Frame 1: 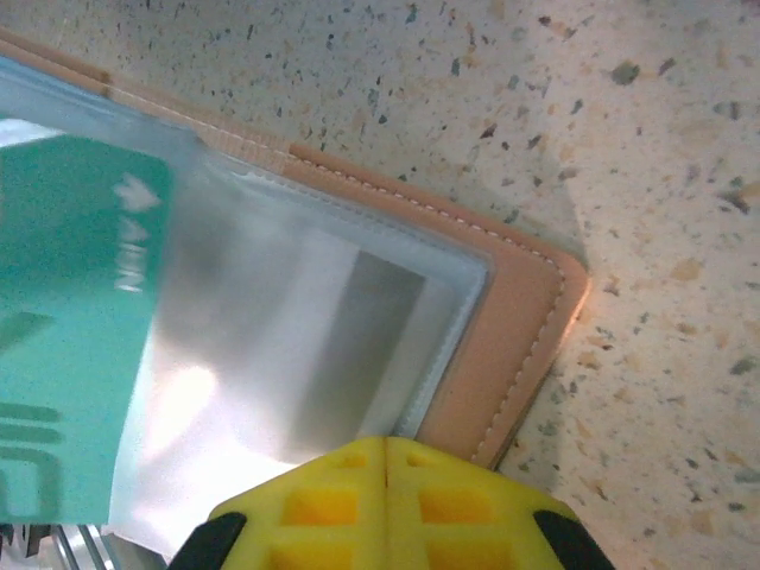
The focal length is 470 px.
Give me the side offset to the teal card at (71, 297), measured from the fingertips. About 2.5 inches to the left.
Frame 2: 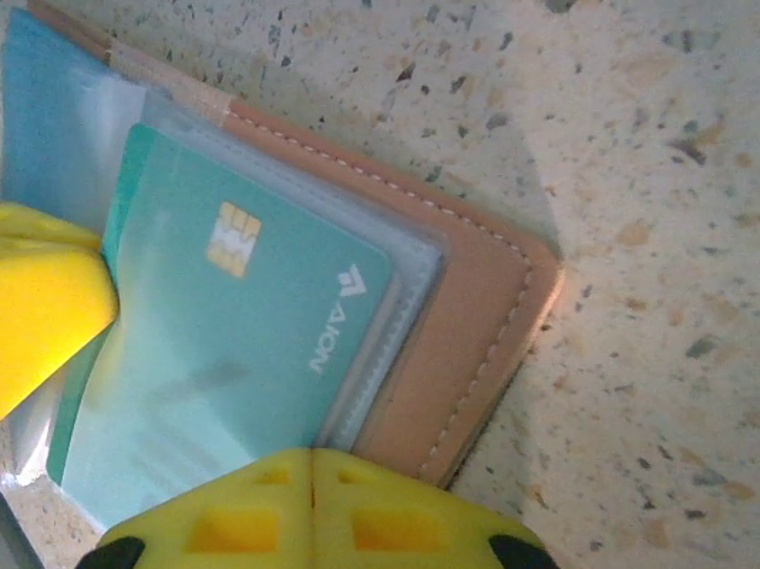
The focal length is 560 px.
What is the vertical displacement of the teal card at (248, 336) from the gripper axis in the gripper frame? Approximately 0.8 inches up.
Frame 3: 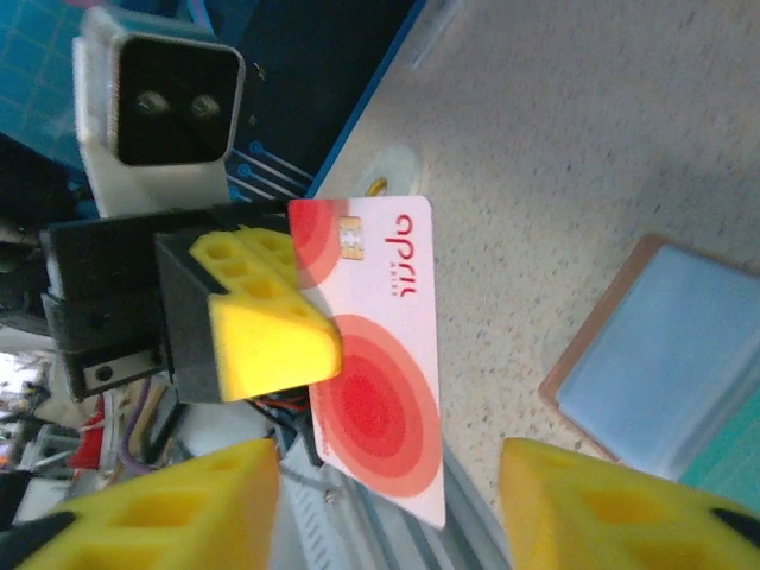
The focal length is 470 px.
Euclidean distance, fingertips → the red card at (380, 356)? My estimate: 1.3 inches.
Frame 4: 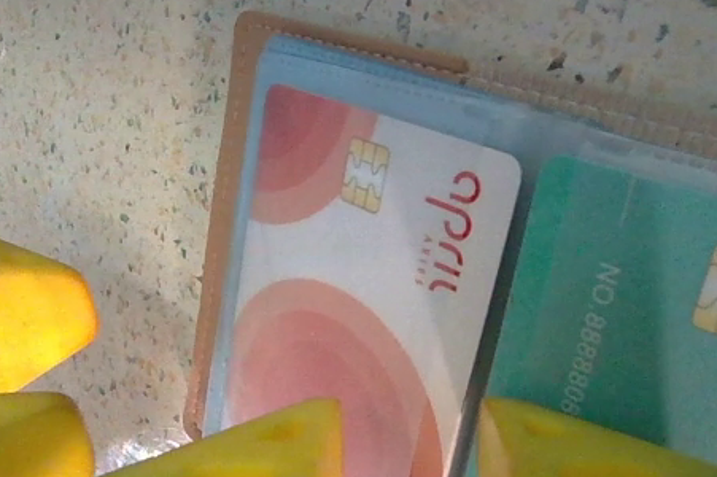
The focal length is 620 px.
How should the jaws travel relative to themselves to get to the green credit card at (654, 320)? You'd move 1.2 inches to the right, 1.0 inches up and 0.2 inches back.
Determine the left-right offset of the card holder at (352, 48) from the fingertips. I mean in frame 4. Probably 0.4 inches to the left.
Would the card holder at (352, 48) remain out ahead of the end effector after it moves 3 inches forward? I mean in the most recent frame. No
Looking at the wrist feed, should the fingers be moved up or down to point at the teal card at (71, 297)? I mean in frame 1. It's up.
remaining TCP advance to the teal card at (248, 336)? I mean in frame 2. Close to 0.4 inches.
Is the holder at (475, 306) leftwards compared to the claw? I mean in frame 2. No
